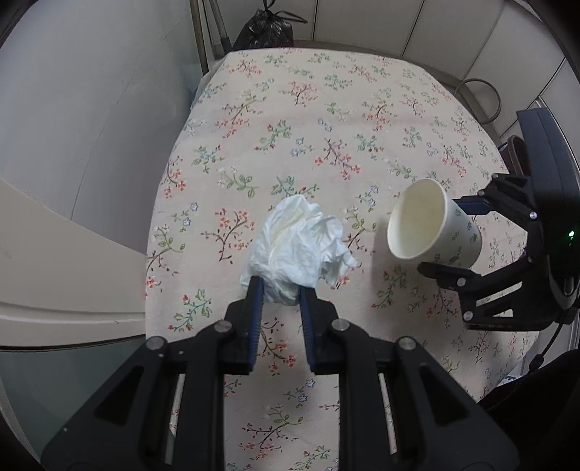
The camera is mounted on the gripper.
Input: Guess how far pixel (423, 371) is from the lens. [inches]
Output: 1.9
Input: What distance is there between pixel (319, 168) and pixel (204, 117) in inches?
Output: 6.6
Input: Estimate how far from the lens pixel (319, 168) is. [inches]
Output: 9.5
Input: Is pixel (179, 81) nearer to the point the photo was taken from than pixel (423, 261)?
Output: No.
